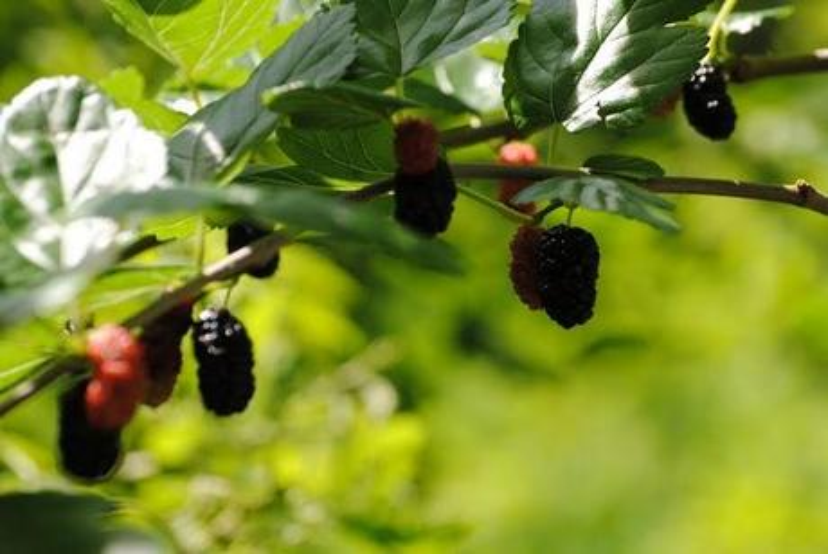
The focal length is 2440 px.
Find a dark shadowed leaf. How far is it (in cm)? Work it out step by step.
Pixel: (605, 198)
Opposite edges: (524, 189), (672, 209)
Span in the image = √((672 − 524)² + (209 − 189)²) = 149 px
Actual span ≈ 3.0 cm
Depth = focal length × actual span / span in the image = 2440 × 3.0 / 149 = 49.1 cm
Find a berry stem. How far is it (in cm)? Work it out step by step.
Pixel: (495, 205)
Opposite edges: (458, 186), (530, 223)
Span in the image = √((530 − 458)² + (223 − 186)²) = 81 px
Actual span ≈ 1.8 cm
Depth = focal length × actual span / span in the image = 2440 × 1.8 / 81 = 54.2 cm
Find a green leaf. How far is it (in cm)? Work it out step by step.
Pixel: (288, 214)
Opposite edges: (90, 204), (454, 254)
Span in the image = √((454 − 90)² + (254 − 204)²) = 367 px
Actual span ≈ 6.3 cm
Depth = focal length × actual span / span in the image = 2440 × 6.3 / 367 = 41.9 cm
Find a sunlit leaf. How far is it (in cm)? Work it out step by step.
Pixel: (247, 105)
Opposite edges: (175, 171), (353, 13)
Span in the image = √((353 − 175)² + (171 − 13)²) = 238 px
Actual span ≈ 4.8 cm
Depth = focal length × actual span / span in the image = 2440 × 4.8 / 238 = 49.2 cm
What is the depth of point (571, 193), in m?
0.488
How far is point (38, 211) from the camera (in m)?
0.469
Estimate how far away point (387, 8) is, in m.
0.527
